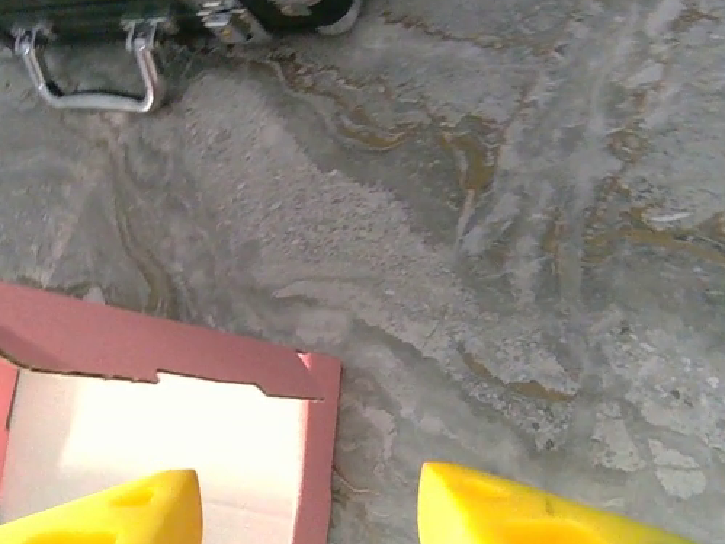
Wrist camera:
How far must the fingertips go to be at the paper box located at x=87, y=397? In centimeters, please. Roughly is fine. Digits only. 22
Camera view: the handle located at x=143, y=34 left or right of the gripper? left
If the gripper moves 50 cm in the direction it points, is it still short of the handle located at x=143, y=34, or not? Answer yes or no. No
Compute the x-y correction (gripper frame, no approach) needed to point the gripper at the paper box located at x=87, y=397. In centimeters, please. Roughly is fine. left: 11, down: 10
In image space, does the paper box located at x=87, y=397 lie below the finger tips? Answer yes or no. No
